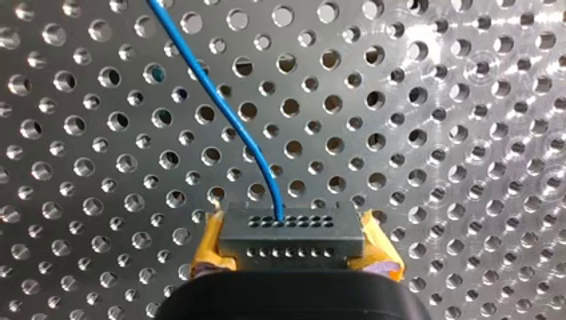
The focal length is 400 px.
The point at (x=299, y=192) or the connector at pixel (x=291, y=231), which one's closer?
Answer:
The connector at pixel (x=291, y=231)
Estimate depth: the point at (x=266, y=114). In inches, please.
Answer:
Around 7.5 in
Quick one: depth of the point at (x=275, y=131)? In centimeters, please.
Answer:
Around 19.7 cm
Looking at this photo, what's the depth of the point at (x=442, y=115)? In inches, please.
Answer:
Around 7.7 in
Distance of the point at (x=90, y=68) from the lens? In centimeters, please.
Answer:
Around 18.1 cm
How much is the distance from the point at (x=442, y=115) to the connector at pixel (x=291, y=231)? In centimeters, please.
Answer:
Around 11.8 cm
